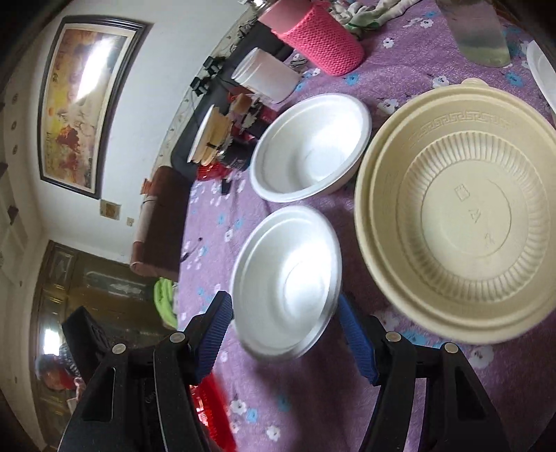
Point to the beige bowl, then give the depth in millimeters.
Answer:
[462, 216], 102 millimeters

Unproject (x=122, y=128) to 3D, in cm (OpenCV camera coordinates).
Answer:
(-138.0, -94.3, 125.6)

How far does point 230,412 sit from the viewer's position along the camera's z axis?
0.751 feet

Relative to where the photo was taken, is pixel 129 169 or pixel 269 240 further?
pixel 129 169

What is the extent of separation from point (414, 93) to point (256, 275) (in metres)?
0.247

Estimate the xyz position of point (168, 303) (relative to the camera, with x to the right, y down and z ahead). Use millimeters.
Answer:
(-1258, 701, 2017)

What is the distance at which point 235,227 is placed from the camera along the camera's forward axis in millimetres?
343

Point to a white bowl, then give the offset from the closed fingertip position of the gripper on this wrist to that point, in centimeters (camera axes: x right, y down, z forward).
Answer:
[286,282], offset (0.2, 0.7, 8.2)

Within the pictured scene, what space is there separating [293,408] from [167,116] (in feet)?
6.187

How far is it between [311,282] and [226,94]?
1.377 meters

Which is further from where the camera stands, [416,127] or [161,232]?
[161,232]

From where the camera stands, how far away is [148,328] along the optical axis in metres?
2.511

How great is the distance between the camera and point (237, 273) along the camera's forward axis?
8.45 inches

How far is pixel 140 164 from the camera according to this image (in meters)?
1.621

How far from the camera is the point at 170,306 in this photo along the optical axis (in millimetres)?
2004

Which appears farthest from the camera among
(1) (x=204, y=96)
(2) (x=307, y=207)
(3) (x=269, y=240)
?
(1) (x=204, y=96)

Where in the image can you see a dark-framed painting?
(83, 101)

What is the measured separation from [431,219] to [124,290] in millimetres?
3582

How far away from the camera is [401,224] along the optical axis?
12.1 centimetres

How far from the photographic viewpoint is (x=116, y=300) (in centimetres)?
235.8
